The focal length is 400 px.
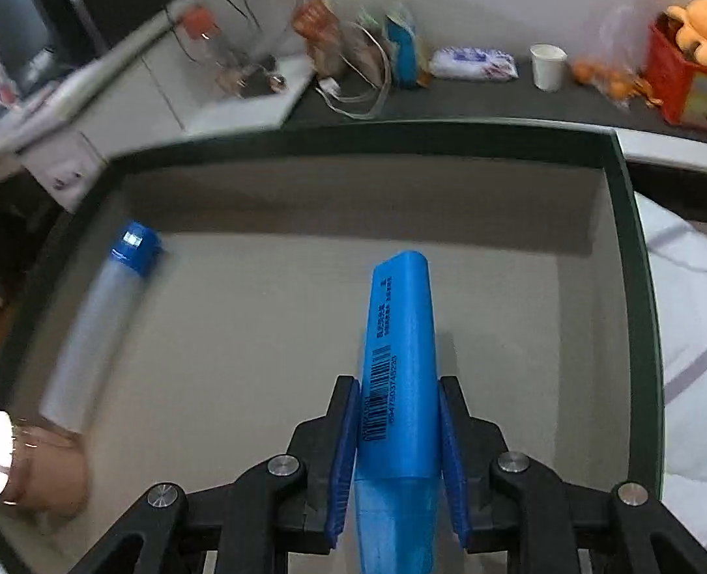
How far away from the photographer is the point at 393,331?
120 millimetres

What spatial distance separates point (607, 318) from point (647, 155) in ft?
2.22

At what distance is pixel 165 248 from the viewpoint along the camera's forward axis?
0.23m

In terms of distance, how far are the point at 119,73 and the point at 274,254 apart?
2.657 feet

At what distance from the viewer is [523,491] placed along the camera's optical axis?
0.07 metres

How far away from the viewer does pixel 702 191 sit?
562mm

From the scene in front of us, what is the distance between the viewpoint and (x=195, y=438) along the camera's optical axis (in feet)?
0.52

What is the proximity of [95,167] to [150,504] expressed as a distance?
0.85m

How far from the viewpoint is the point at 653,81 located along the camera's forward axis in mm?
625

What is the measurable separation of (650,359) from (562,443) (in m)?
0.05

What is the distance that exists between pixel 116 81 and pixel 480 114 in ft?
2.53

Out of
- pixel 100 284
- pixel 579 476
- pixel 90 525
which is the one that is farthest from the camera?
pixel 100 284

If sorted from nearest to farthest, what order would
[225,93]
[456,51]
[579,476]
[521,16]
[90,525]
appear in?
[579,476] < [90,525] < [521,16] < [456,51] < [225,93]

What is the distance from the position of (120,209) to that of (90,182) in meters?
0.03

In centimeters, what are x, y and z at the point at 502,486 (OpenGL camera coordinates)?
(2.9, -4.0, -7.0)

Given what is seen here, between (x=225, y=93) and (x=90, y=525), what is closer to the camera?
(x=90, y=525)

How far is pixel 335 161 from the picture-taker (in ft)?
0.57

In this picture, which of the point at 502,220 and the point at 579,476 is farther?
the point at 502,220

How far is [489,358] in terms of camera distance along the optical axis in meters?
0.14

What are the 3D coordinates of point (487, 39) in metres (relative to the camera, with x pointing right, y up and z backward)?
(0.299, 0.589, -0.779)

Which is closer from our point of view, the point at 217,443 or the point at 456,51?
the point at 217,443

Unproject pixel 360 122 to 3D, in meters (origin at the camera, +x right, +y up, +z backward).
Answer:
(0.002, 0.069, -0.159)

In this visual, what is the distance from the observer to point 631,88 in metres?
0.65
